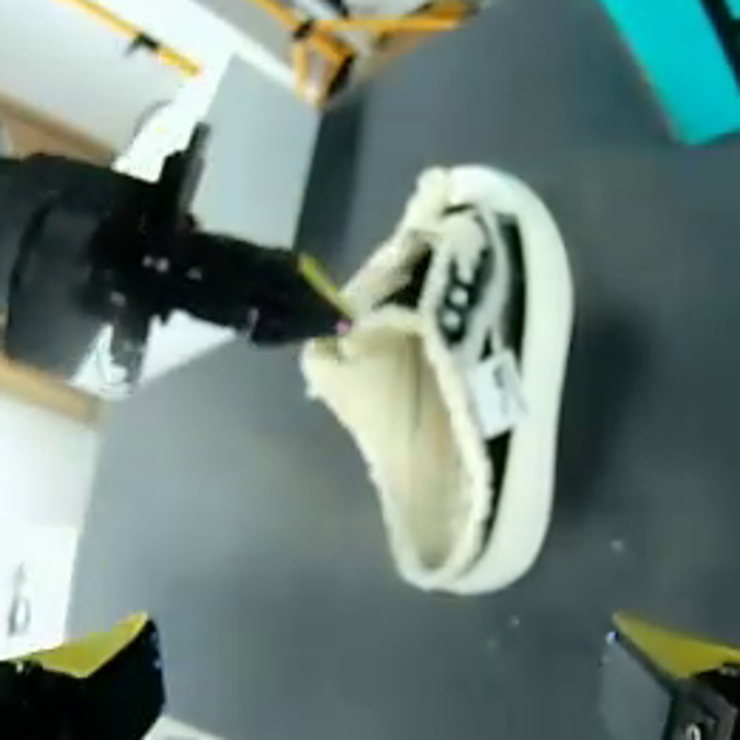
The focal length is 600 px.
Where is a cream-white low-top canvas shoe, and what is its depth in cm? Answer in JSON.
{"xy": [455, 387], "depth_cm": 26.5}
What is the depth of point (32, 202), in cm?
20.0
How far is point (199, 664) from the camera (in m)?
0.468
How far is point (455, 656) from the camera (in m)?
0.311
